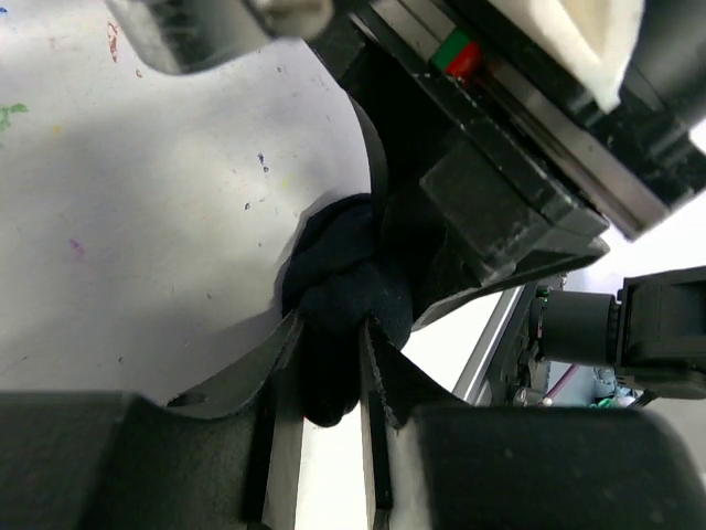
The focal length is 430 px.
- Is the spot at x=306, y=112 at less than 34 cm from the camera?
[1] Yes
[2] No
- 1
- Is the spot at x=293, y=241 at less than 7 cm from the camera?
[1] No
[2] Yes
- 1
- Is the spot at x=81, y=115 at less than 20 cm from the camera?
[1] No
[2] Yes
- 2
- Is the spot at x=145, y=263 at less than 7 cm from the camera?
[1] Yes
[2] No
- 2
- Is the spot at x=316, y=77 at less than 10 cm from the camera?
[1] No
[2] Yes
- 1
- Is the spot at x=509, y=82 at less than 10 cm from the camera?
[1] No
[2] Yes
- 2
